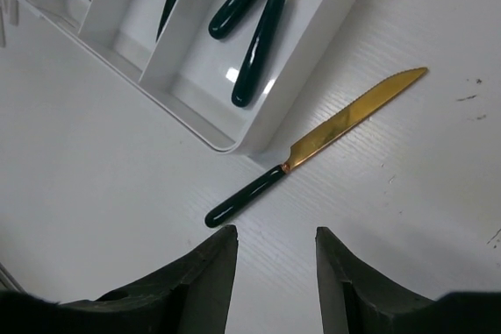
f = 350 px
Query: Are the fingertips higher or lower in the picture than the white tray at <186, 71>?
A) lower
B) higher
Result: A
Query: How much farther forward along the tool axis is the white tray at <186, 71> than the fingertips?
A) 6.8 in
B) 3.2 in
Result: A
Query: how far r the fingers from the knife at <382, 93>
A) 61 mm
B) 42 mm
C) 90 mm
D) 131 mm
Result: D
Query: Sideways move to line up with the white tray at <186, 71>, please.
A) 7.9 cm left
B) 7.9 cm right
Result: A
